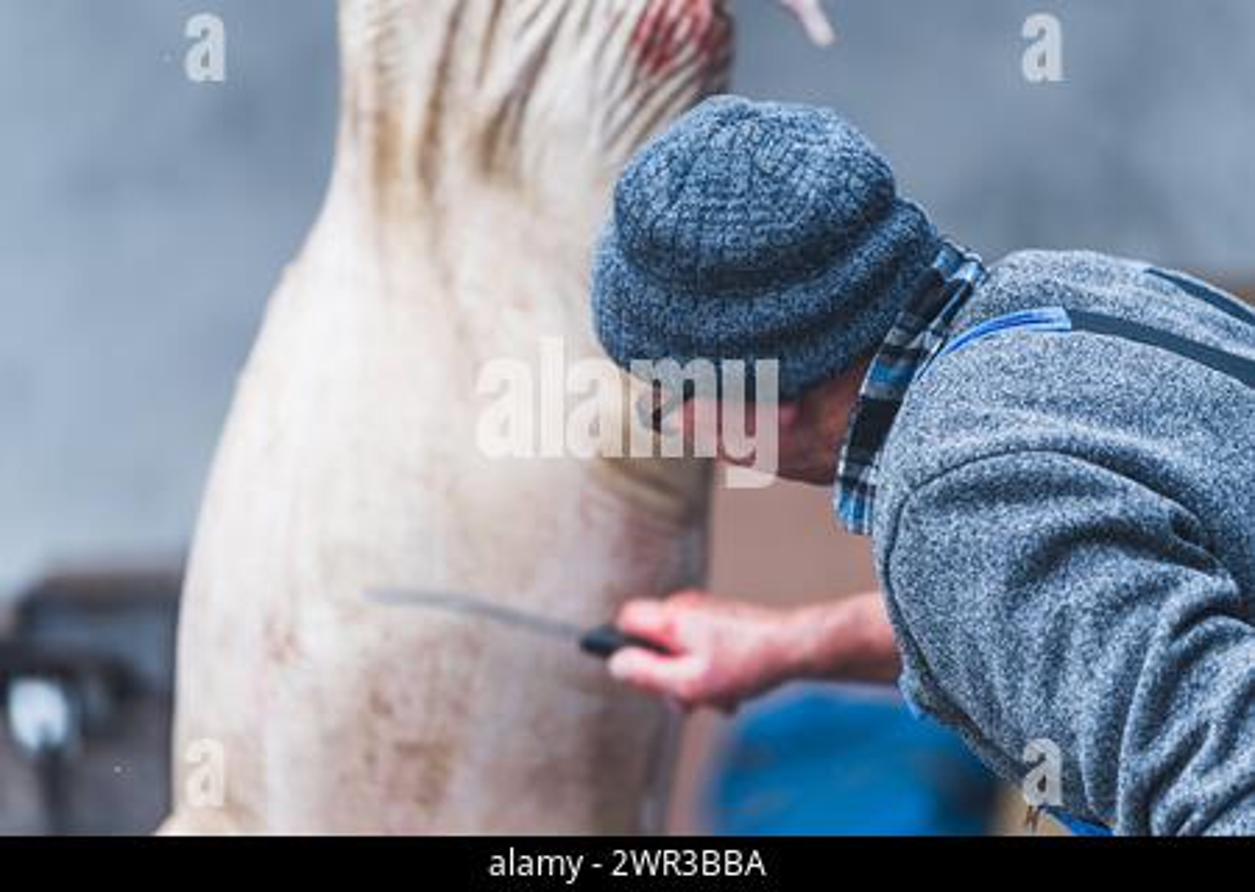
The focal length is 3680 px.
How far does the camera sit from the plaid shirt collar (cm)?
236 centimeters
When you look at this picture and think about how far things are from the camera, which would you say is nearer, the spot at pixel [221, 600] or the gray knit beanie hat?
the gray knit beanie hat
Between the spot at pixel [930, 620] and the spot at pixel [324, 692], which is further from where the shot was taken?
the spot at pixel [324, 692]
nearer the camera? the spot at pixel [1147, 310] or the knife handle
the spot at pixel [1147, 310]
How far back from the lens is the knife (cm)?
309 centimeters
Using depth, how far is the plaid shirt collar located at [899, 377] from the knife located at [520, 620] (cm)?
80 centimeters
